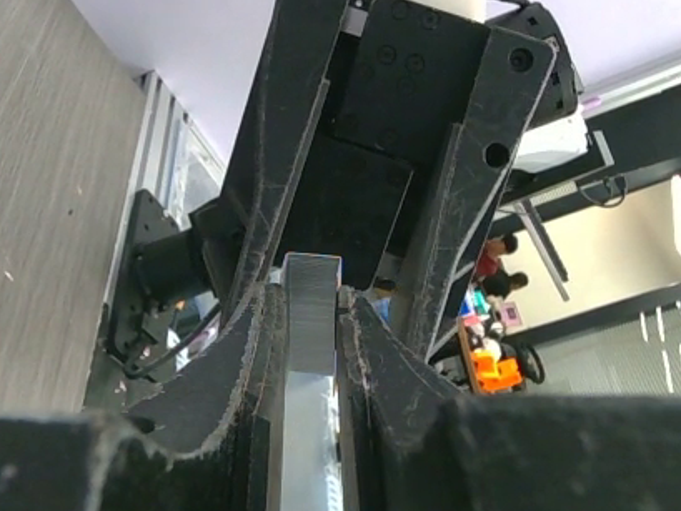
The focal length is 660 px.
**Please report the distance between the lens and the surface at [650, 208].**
Approx. 4111 mm

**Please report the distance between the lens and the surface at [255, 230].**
Approx. 167 mm

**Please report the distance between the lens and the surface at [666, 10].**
Approx. 740 mm

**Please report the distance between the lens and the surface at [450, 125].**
Approx. 197 mm

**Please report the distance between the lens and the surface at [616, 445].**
Approx. 34 mm

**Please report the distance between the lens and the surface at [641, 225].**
Approx. 4090 mm

